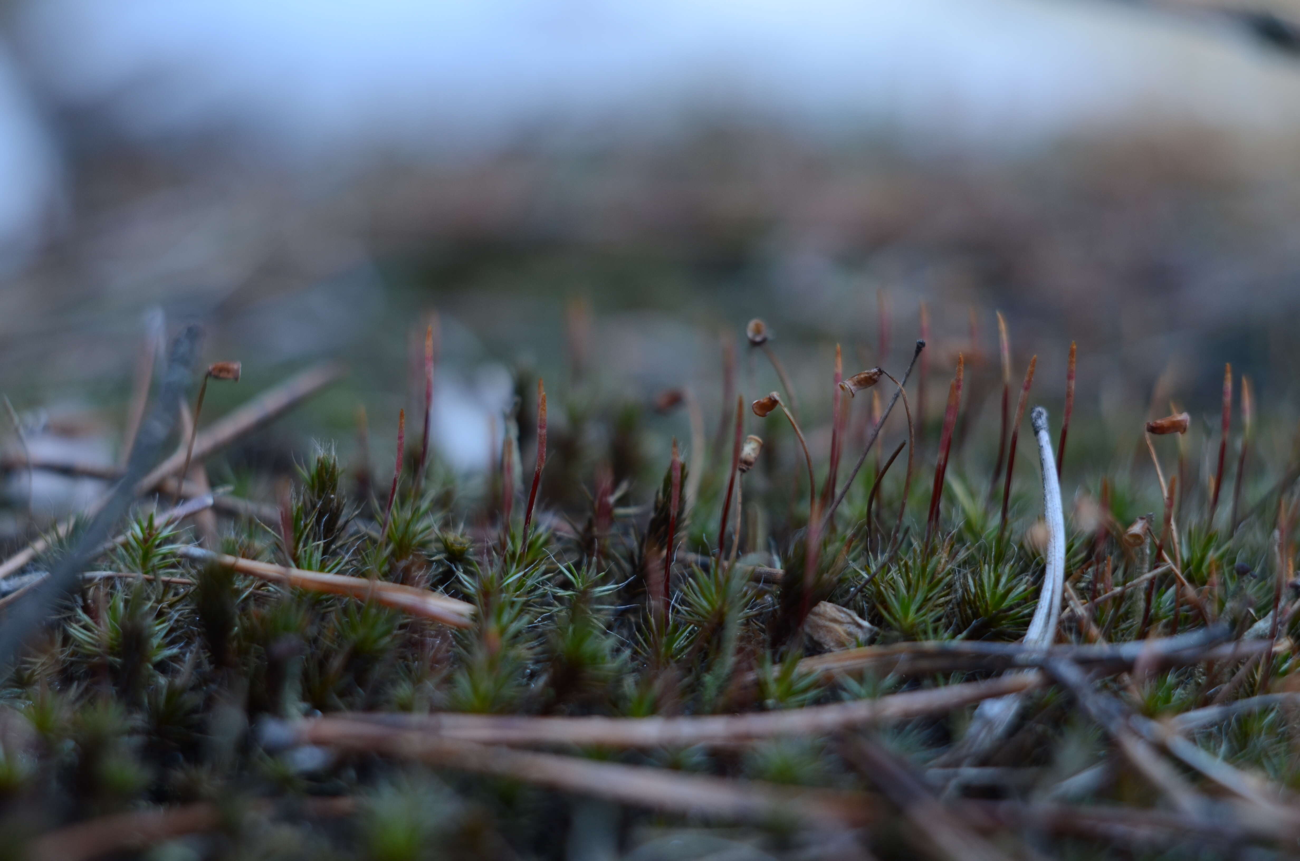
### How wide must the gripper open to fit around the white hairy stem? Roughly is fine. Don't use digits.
two millimetres

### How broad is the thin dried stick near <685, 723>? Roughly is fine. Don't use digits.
two millimetres

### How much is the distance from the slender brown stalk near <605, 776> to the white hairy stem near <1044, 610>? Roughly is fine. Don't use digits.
thirty-seven millimetres

